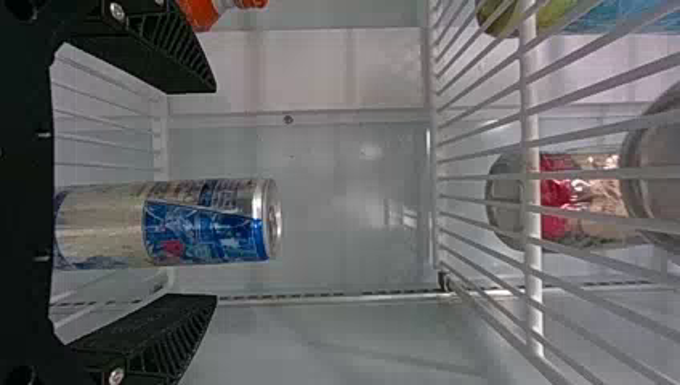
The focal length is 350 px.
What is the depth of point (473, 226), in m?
0.363
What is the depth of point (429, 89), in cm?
35.7
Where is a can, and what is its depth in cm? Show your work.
Pixel: (180, 222)
Endpoints: (165, 181), (169, 265)
Span in the image = √((169 - 165)² + (265 - 181)²) = 84 px
True span ≈ 4.9 cm
Distance from the camera = focal length · true span / span in the image = 350 · 4.9 / 84 = 20.4 cm
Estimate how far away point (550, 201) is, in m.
0.190
